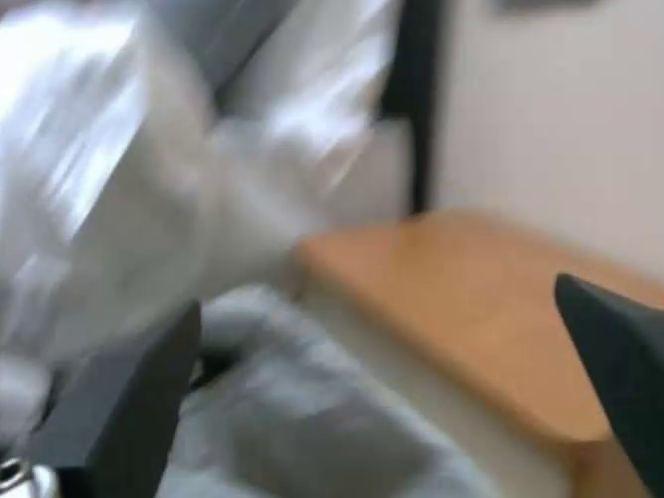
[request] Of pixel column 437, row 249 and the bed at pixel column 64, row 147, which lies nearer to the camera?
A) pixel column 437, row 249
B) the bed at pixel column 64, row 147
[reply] B
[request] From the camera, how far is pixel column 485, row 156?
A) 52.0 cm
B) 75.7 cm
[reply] B
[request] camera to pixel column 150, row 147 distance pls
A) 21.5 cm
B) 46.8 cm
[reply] B
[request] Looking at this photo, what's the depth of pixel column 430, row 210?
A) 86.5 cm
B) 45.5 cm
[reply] A
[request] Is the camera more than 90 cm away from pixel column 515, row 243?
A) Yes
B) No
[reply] B
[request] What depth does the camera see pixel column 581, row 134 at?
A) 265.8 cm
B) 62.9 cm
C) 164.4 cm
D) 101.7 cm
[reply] B
